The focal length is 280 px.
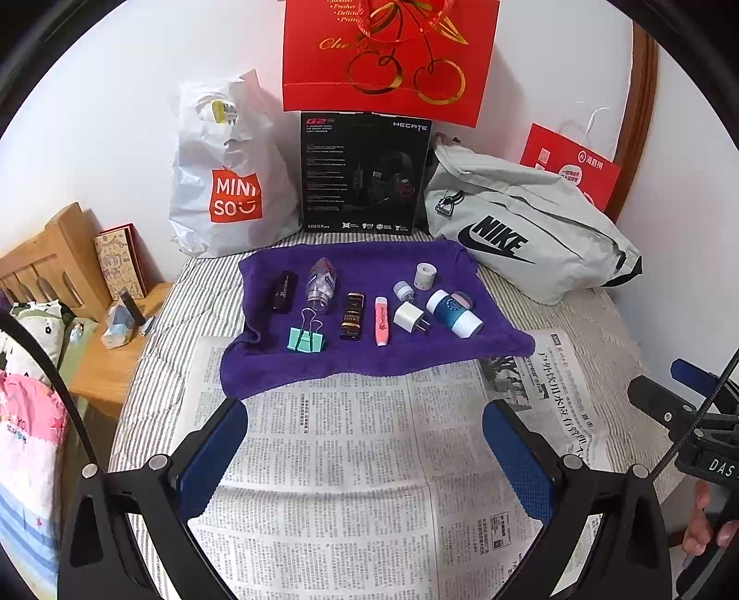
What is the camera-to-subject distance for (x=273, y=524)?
199 mm

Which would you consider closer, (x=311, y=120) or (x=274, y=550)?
(x=274, y=550)

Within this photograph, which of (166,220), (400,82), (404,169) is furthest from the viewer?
(166,220)

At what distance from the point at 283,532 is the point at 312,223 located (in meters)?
0.482

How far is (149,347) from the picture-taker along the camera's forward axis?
32.3 centimetres

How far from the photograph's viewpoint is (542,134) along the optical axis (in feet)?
1.290

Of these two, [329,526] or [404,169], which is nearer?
[329,526]

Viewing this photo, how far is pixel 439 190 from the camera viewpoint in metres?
0.473

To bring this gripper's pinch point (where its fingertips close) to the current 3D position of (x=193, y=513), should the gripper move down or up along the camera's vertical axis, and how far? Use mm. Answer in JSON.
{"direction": "down", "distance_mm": 21}

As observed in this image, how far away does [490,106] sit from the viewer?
402mm

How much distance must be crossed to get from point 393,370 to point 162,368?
0.996 ft

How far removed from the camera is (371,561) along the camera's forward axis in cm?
18.4

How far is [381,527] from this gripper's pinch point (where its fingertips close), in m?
0.170

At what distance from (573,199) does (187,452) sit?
53.8cm

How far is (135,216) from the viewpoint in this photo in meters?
0.512

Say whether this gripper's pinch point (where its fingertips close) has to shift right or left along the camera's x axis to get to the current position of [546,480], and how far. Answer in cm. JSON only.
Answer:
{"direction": "right", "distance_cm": 5.0}

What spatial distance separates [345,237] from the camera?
1.687 feet

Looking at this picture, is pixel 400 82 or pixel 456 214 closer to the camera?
pixel 400 82

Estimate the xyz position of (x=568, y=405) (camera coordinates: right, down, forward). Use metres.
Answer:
(0.276, 0.115, 0.300)

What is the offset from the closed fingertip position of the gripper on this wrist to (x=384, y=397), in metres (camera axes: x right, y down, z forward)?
(0.021, 0.052, 0.178)

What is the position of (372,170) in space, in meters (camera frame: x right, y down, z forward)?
(0.013, -0.252, 0.428)

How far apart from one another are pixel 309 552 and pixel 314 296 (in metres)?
0.295

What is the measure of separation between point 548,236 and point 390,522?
444 mm

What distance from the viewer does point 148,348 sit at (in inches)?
12.65

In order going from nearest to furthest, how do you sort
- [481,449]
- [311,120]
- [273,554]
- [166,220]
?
[273,554]
[481,449]
[311,120]
[166,220]

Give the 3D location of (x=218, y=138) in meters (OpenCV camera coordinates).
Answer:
(-0.186, -0.231, 0.269)

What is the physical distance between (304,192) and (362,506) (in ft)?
1.536
